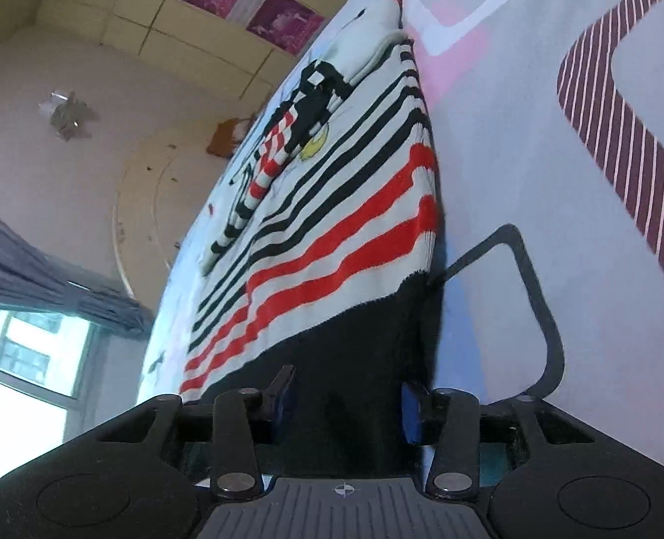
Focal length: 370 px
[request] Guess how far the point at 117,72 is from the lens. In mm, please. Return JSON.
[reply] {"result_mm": 2122}
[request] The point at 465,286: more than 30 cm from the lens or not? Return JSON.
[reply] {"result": false}
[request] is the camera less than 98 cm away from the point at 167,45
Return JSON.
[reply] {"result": false}
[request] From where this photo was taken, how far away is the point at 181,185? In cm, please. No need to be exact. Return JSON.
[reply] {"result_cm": 191}
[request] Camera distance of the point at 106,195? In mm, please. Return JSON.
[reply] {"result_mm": 1644}
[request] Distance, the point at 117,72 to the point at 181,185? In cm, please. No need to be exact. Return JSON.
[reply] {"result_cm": 127}
